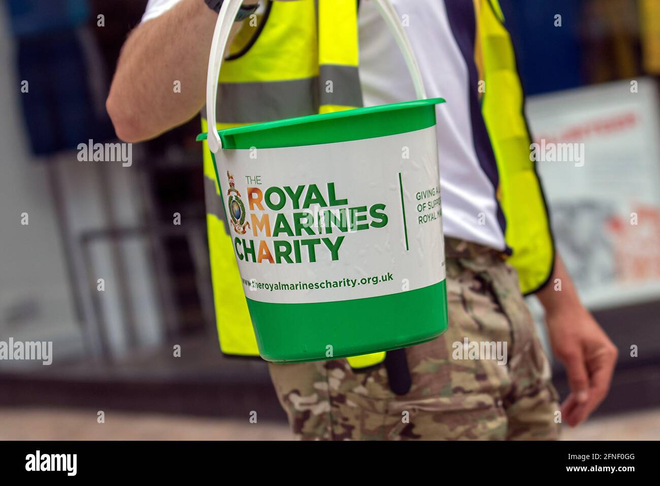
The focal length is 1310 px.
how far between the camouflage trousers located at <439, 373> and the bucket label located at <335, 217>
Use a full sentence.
The straight-line distance between the camouflage trousers located at <439, 373> and the bucket label located at <335, 217> is 0.40 meters.

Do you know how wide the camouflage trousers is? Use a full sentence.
The span of the camouflage trousers from edge to edge is 0.35 meters.

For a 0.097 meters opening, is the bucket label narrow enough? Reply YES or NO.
NO

